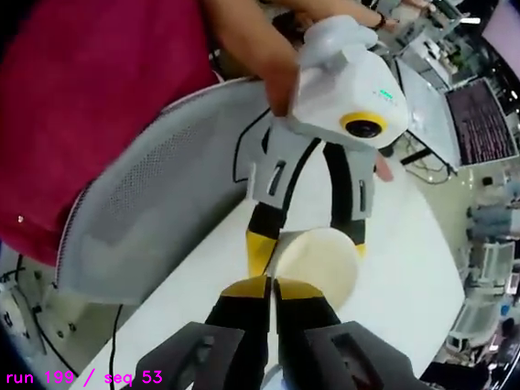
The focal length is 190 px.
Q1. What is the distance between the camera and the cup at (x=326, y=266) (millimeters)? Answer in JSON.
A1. {"estimate_mm": 129}

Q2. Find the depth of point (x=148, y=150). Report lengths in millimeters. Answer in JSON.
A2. {"estimate_mm": 197}

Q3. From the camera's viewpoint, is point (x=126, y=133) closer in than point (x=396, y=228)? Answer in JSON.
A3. {"estimate": true}

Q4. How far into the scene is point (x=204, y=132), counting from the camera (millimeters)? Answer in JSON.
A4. {"estimate_mm": 237}

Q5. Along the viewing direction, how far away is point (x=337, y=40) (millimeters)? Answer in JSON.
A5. {"estimate_mm": 71}

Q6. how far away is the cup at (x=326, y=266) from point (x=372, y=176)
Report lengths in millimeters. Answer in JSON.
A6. {"estimate_mm": 83}

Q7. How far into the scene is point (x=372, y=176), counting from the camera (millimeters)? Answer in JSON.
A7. {"estimate_mm": 143}

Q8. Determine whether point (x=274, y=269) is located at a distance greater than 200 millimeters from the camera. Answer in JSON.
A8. {"estimate": false}

